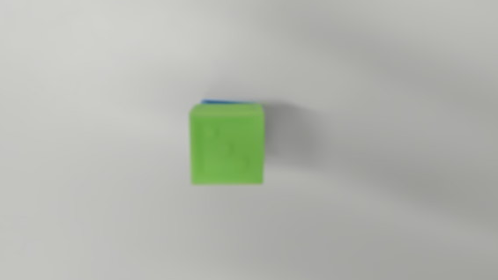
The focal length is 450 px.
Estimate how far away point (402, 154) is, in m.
0.431
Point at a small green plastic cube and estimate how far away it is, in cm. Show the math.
Location: (226, 131)
Edge pixels: (191, 144), (264, 143)
Size in pixels = √((264 − 191)² + (144 − 143)²) = 73 px
Physical size ≈ 5.3 cm
Depth = focal length × physical size / size in pixels = 450 × 5.3 / 73 = 32.7 cm
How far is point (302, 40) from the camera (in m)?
0.401
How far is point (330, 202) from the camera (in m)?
0.444
